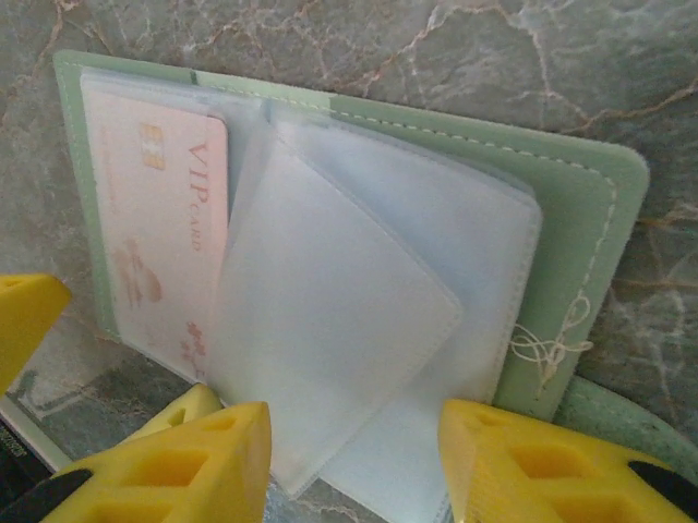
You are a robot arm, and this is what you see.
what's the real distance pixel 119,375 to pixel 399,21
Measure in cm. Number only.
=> 18.8
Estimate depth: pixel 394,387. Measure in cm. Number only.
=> 10.1
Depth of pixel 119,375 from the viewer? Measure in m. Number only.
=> 0.192
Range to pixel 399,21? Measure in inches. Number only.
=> 3.2
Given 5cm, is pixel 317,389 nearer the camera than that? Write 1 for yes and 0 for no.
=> 0
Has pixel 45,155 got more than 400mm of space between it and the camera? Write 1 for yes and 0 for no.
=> 0
